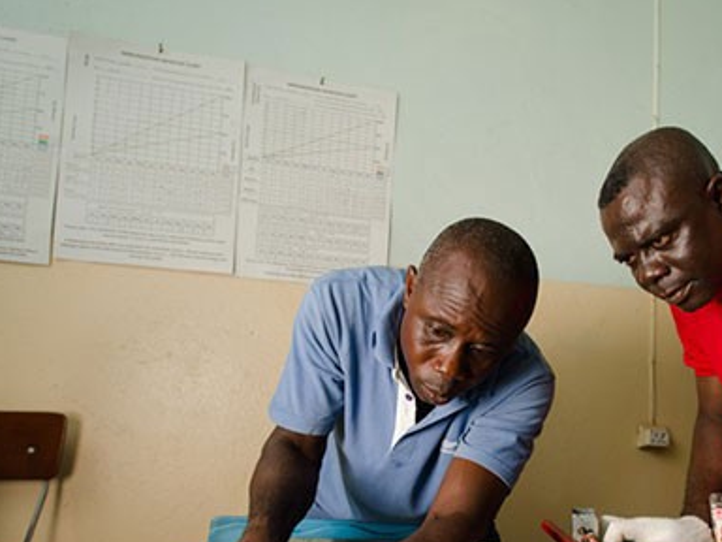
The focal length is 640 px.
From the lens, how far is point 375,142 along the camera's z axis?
1949 millimetres

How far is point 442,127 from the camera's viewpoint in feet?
6.50

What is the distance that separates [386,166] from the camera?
1.95 metres

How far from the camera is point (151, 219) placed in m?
1.85

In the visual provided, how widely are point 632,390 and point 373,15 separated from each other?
1425 mm

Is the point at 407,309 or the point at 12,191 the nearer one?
the point at 407,309

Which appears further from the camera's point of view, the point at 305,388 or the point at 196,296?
the point at 196,296

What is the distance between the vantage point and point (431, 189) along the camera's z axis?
6.41 ft

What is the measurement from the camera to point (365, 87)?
6.45ft

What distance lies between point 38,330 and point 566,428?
1.49 m

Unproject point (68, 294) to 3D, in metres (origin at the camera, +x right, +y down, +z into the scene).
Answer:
(-0.75, 0.06, 1.82)

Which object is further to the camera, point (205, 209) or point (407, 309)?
point (205, 209)

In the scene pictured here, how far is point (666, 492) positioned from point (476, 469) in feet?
3.99

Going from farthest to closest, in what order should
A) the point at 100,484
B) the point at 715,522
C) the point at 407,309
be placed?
1. the point at 100,484
2. the point at 407,309
3. the point at 715,522

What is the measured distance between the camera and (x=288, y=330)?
1.86m

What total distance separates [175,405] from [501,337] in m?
1.12

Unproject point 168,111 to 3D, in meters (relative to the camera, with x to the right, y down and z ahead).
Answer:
(-0.52, -0.44, 1.89)

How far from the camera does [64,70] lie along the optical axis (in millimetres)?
1874

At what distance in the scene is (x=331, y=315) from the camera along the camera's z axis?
119 centimetres

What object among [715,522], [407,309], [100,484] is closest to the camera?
[715,522]

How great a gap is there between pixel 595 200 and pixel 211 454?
54.5 inches

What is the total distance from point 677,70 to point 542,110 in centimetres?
54

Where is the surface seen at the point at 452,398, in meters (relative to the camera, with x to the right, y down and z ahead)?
(0.16, 0.21, 1.06)
